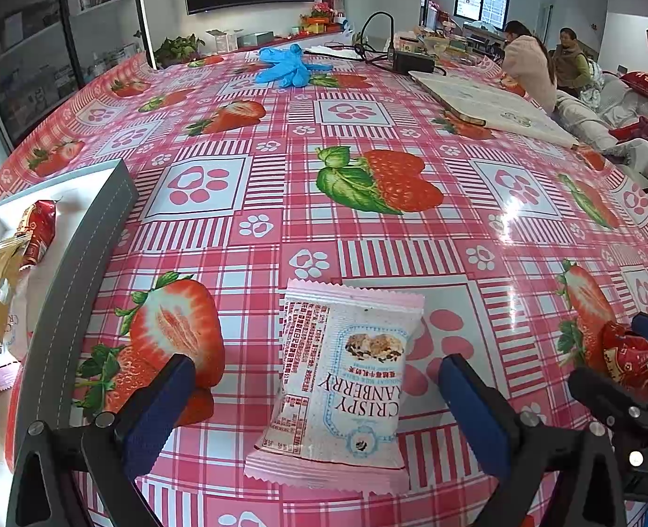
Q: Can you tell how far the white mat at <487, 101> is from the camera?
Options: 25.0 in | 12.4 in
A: 12.4 in
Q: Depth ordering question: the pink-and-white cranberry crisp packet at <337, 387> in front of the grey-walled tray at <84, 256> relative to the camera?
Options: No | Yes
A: Yes
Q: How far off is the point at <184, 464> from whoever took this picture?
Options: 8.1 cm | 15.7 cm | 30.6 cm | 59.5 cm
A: 8.1 cm
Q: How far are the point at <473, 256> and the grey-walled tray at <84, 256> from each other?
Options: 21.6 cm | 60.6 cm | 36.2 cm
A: 21.6 cm
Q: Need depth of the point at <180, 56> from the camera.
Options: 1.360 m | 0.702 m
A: 1.360 m
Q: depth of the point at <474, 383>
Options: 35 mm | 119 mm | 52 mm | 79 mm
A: 79 mm
